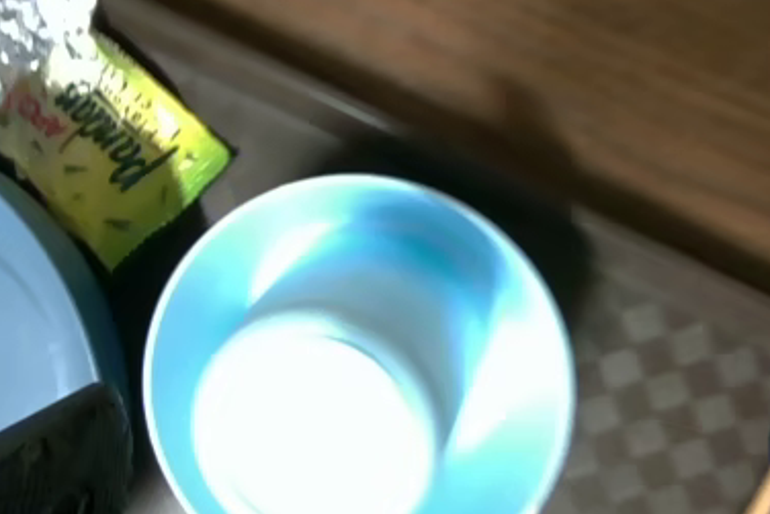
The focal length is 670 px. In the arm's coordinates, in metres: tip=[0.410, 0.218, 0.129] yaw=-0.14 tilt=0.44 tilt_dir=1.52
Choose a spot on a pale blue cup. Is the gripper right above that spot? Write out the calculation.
Pale blue cup: at (361, 361)
Where the gripper would land: (447, 337)
Offset right in the picture ~ -0.018 m
Offset up in the picture ~ -0.001 m
Picture right, in the arm's axes = (cos(yaw), sin(yaw)) = (cos(-0.14), sin(-0.14)) = (0.990, -0.140)
Picture up, in the arm's axes = (-sin(yaw), cos(yaw)) = (0.140, 0.990)
Move = offset right * picture right + offset up * picture up = -0.018 * (0.990, -0.140) + (-0.001) * (0.140, 0.990) = (-0.018, 0.002) m
New position = tip + move = (0.410, 0.218) + (-0.018, 0.002) = (0.392, 0.220) m
Length of the move = sqrt((-0.018)**2 + 0.002**2) = 0.018 m
Lined up (within 0.02 m)? 0.018 < 0.02, so yes
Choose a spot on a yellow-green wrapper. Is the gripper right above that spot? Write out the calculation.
Yellow-green wrapper: at (115, 150)
Where the gripper would land: (447, 337)
Offset right in the picture ~ -0.115 m
Offset up in the picture ~ 0.050 m
Picture right, in the arm's axes = (cos(yaw), sin(yaw)) = (cos(-0.14), sin(-0.14)) = (0.990, -0.140)
Picture up, in the arm's axes = (-sin(yaw), cos(yaw)) = (0.140, 0.990)
Move = offset right * picture right + offset up * picture up = -0.115 * (0.990, -0.140) + 0.050 * (0.140, 0.990) = (-0.107, 0.066) m
New position = tip + move = (0.410, 0.218) + (-0.107, 0.066) = (0.303, 0.284) m
Length of the move = sqrt((-0.107)**2 + 0.066**2) = 0.126 m
Lined up (within 0.02 m)? 0.126 >= 0.02, so no
